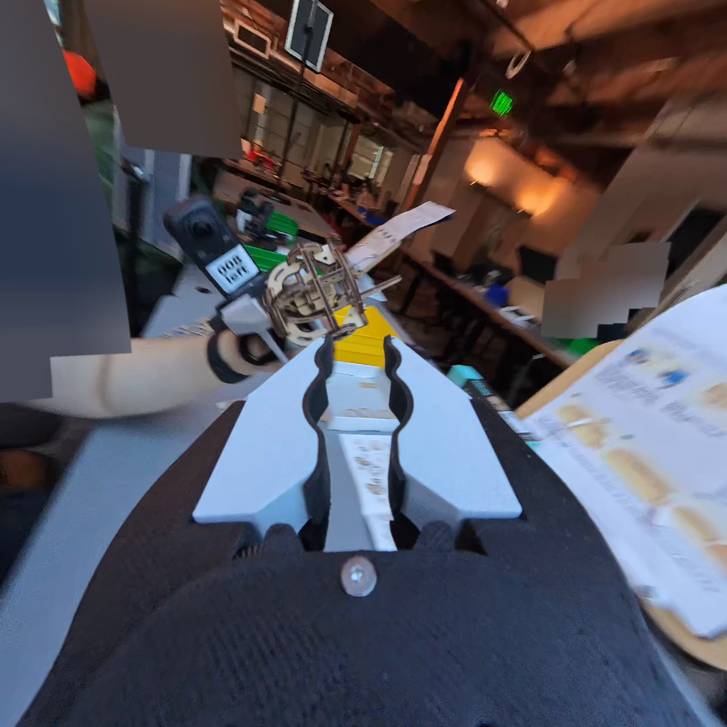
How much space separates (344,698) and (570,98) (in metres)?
6.40

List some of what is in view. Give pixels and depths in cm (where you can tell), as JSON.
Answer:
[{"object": "slim wooden stick", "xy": [379, 284]}, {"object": "model", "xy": [312, 295], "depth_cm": 16.2}, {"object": "instruction booklet", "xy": [629, 432], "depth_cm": 41.1}]

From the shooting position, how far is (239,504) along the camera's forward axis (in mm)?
65

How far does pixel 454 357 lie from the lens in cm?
291.4

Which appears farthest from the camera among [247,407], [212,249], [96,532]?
[96,532]

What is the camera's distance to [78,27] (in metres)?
4.17

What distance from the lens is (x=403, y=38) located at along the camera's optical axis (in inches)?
157.28

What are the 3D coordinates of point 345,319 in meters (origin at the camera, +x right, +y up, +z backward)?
(-0.010, 0.024, -0.171)

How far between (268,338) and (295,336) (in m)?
0.05

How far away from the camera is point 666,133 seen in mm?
3799

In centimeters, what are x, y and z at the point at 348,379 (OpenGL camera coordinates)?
(-3.5, -3.7, -71.7)

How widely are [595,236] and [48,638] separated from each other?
6031 millimetres

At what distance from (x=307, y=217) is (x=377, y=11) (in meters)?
3.73

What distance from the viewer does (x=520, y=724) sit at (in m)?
0.04

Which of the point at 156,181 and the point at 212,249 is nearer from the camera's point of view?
the point at 212,249

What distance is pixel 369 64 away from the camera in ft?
13.35

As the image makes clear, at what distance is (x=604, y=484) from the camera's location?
0.41 meters

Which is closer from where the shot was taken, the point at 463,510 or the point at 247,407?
the point at 463,510
